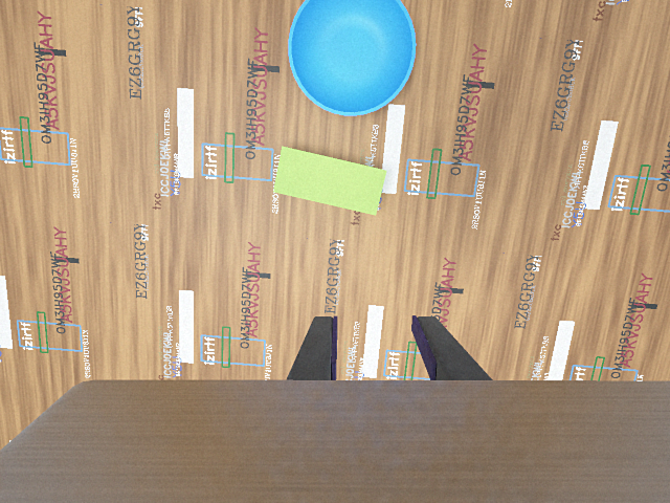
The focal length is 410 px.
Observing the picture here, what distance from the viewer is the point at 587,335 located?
0.440 metres

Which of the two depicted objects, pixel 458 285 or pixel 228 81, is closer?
pixel 228 81

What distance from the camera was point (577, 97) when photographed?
1.275 ft

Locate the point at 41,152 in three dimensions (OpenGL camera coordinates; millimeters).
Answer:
(-297, 100, -412)

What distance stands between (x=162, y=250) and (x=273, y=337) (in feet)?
0.495

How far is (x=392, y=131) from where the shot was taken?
39.9 cm

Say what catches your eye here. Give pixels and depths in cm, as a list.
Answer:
- block (329, 180): 37.9 cm
- bowl (352, 52): 38.1 cm

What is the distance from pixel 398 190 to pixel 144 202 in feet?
0.856

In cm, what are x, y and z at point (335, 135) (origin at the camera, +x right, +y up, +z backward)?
(0.1, 11.4, -40.2)

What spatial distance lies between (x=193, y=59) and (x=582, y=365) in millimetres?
515

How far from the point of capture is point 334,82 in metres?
0.387

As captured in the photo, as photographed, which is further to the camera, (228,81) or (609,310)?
(609,310)

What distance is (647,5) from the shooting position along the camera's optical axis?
370mm

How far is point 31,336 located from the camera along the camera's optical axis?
1.497ft

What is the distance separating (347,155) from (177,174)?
0.173 m

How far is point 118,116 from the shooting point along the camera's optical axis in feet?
1.321

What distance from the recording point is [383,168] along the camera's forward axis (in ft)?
1.336
